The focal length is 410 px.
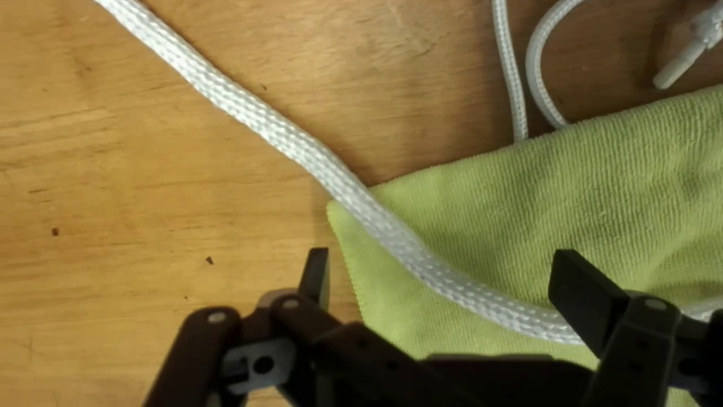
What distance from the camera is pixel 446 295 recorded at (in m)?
0.184

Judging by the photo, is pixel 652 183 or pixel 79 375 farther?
pixel 79 375

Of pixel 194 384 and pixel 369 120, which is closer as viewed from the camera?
pixel 194 384

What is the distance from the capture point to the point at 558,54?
17.0 centimetres

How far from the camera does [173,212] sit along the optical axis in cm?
21.8

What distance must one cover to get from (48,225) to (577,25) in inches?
11.16

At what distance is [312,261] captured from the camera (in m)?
0.143

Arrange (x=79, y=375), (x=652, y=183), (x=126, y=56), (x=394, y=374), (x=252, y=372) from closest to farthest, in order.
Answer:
(x=394, y=374) < (x=252, y=372) < (x=652, y=183) < (x=126, y=56) < (x=79, y=375)

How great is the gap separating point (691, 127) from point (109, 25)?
0.257 m

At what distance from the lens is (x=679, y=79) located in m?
0.165

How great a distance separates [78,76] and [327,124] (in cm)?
13.0

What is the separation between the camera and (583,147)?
0.548 feet

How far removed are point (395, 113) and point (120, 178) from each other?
0.149 meters

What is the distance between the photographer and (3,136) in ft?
0.735

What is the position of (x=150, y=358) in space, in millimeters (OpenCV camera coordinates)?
(-125, 90, 244)

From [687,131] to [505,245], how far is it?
0.264ft

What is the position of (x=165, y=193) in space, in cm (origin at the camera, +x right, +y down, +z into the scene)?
(-10.3, -0.7, 21.6)

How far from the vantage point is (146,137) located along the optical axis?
0.211 meters

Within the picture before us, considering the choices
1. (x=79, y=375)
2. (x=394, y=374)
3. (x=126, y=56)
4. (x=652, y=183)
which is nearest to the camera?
(x=394, y=374)

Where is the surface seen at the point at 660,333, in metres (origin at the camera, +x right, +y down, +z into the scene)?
(0.069, 0.029, 0.096)

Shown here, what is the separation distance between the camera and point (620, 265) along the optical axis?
179 mm

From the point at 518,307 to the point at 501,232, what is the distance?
3.3cm

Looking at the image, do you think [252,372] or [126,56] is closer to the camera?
[252,372]
